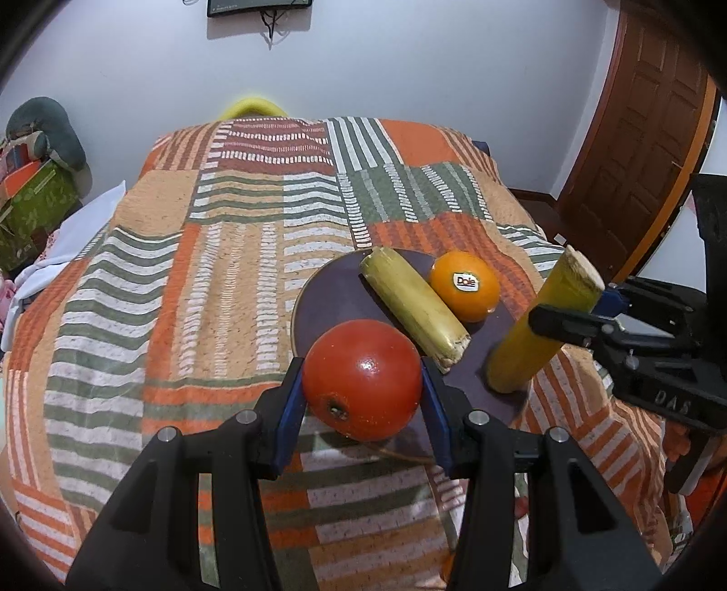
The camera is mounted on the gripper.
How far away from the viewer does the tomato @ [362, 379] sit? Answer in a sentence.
The tomato @ [362, 379] appears at a camera distance of 8.9 cm.

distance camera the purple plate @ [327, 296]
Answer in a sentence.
The z-distance from the camera to the purple plate @ [327, 296] is 21.5 cm.

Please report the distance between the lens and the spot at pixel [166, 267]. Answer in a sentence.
The depth of the spot at pixel [166, 267] is 22.1 cm.

